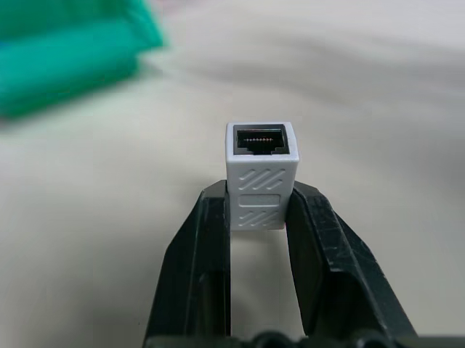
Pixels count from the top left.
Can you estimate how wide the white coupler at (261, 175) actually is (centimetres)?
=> approximately 2.0 centimetres
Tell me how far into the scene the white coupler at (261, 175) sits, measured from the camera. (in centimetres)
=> approximately 8.3 centimetres
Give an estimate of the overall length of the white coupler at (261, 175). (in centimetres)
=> approximately 3.6 centimetres
